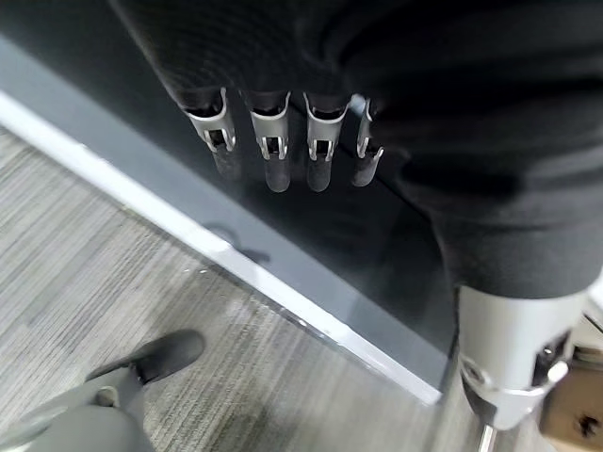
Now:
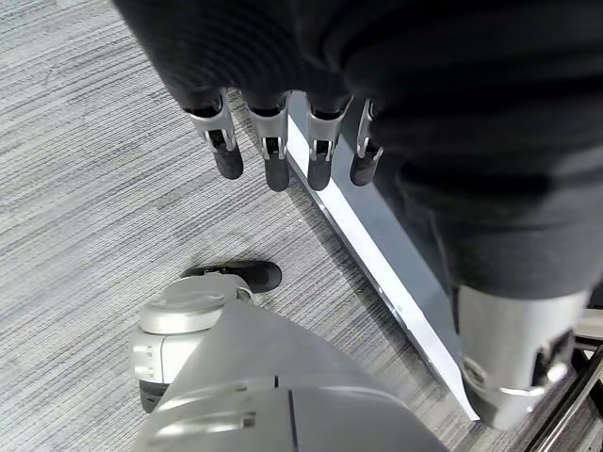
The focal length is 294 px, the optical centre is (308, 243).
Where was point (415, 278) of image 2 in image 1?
[331, 295]
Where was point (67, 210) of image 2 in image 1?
out of view
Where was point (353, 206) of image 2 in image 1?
[246, 251]
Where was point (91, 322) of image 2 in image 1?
out of view
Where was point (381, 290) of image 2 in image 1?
[301, 321]
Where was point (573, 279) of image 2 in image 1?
on the gripper
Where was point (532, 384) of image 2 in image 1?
on the gripper
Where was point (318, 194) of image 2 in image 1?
[204, 252]
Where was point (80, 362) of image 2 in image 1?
out of view
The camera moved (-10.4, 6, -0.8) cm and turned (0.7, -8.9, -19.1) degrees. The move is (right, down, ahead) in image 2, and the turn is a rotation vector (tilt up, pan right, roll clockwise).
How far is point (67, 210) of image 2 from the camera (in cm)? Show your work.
Match in image 1: out of view, so can't triangulate
Depth ≈ 50.6 cm
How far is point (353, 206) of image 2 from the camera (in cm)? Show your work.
Match in image 1: (246, 251)
Lens distortion: small
Corrected for the turn = (246, 251) rotated by (-0.7, 8.9, 19.1) degrees = (292, 241)
Parallax in x = 292 - 353 = -61 px
Pixels from centre = 292 - 308 = -16 px
Depth = (focal length · move right - pixels from centre · move ahead) / parallax = (294 · (-10.4) - (-16) · (-0.8)) / (-61) = (-3057.6 - 12.8) / (-61) = -3070.4 / (-61) = 50.3 cm
